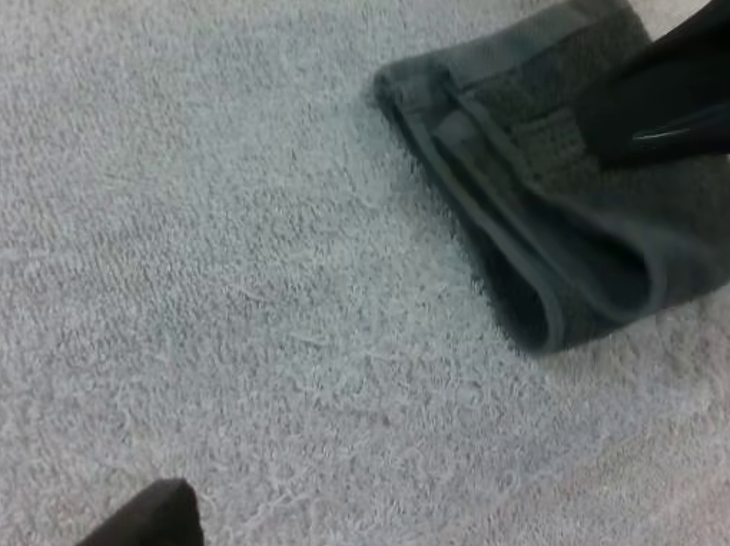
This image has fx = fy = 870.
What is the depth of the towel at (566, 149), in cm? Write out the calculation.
Real size ≈ 13.3 cm
Opposite edges: (501, 32), (656, 310)
Size in pixels = √((656 − 501)² + (310 − 32)²) = 318 px
Depth = focal length × real size / size in pixels = 870 × 13.3 / 318 = 36.4 cm
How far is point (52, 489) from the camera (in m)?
0.24
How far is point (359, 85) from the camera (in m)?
0.34
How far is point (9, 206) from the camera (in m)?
0.26
